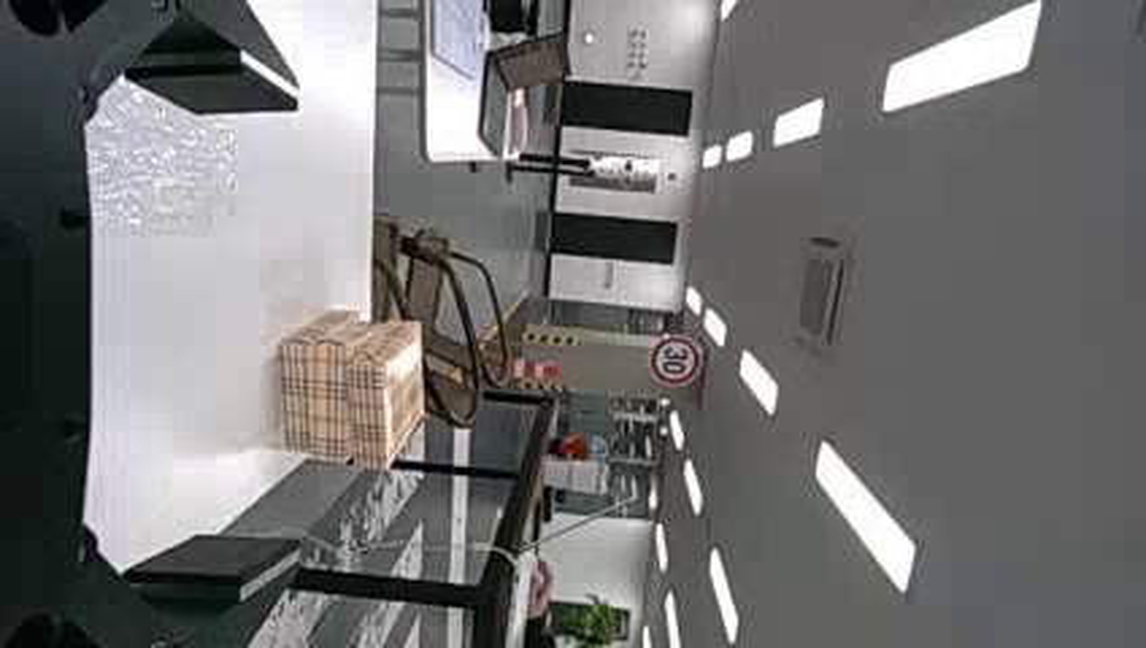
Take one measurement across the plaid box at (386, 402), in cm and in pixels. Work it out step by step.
Real span ~ 12.8 cm
Edge pixels: (386, 325), (386, 468)
Span in pixels = 468 - 325 = 143 px
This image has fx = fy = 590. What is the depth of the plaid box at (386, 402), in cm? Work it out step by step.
Depth = focal length * real span / span in pixels = 590 * 12.8 / 143 = 52.8 cm
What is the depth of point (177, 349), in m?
0.368
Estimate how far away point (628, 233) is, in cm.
994.3
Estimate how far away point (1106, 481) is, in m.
1.918
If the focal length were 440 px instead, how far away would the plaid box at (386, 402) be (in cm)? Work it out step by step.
Depth = focal length * real span / span in pixels = 440 * 12.8 / 143 = 39.4 cm
